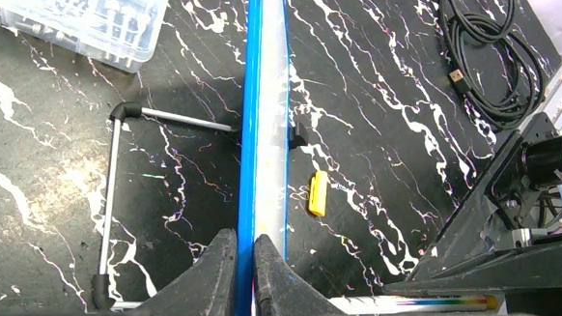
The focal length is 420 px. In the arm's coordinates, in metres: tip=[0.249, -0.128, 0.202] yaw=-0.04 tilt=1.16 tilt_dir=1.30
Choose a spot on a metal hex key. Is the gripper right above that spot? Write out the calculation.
Metal hex key: pixel (109, 196)
Where the gripper would land: (130, 262)
Offset right in the image ≈ -0.019 m
Offset up in the image ≈ 0.047 m
Image right, in the arm's axes = (cos(yaw), sin(yaw)) = (cos(-0.04), sin(-0.04)) = (0.999, -0.040)
Image up, in the arm's axes = (-sin(yaw), cos(yaw)) = (0.040, 0.999)
Move = offset right × image right + offset up × image up = -0.019 × (0.999, -0.040) + 0.047 × (0.040, 0.999) = (-0.017, 0.048) m
Target = tip + move = (0.249, -0.128) + (-0.017, 0.048) = (0.232, -0.080) m
Length of the move = √((-0.017)² + 0.048²) = 0.051 m
Lined up (within 0.02 m)? 0.051 ≥ 0.02, so no
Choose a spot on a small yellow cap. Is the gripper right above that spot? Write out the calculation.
Small yellow cap: pixel (317, 193)
Where the gripper would land: (130, 262)
Offset right in the image ≈ 0.165 m
Offset up in the image ≈ 0.068 m
Image right, in the arm's axes = (cos(yaw), sin(yaw)) = (cos(-0.04), sin(-0.04)) = (0.999, -0.040)
Image up, in the arm's axes = (-sin(yaw), cos(yaw)) = (0.040, 0.999)
Move = offset right × image right + offset up × image up = 0.165 × (0.999, -0.040) + 0.068 × (0.040, 0.999) = (0.168, 0.061) m
Target = tip + move = (0.249, -0.128) + (0.168, 0.061) = (0.417, -0.067) m
Length of the move = √(0.168² + 0.061²) = 0.179 m
Lined up (within 0.02 m)? 0.179 ≥ 0.02, so no
